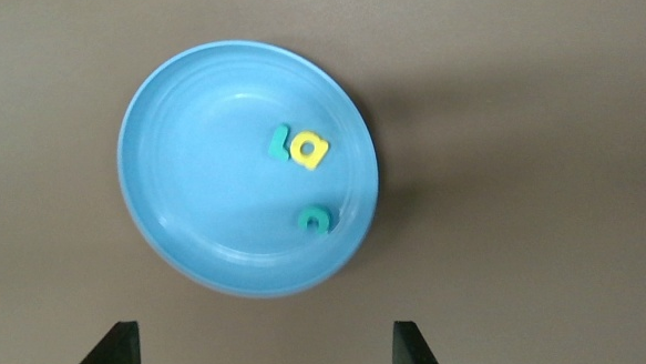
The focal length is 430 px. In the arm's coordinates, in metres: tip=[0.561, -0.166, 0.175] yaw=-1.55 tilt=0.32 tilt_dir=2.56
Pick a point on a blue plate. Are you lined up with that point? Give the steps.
Blue plate: pixel (192, 185)
Where the gripper would land: (322, 173)
Offset right in the image ~ -0.105 m
Offset up in the image ~ -0.015 m
Image right, in the arm's axes = (cos(yaw), sin(yaw)) = (cos(-1.55), sin(-1.55)) = (0.021, -1.000)
Image up, in the arm's axes = (-sin(yaw), cos(yaw)) = (1.000, 0.021)
Move = offset right * image right + offset up * image up = -0.105 * (0.021, -1.000) + (-0.015) * (1.000, 0.021) = (-0.017, 0.105) m
New position = tip + move = (0.561, -0.166) + (-0.017, 0.105) = (0.544, -0.061) m
Distance to move = sqrt((-0.017)**2 + 0.105**2) = 0.106 m
Lined up (within 0.02 m)? 0.106 >= 0.02, so no
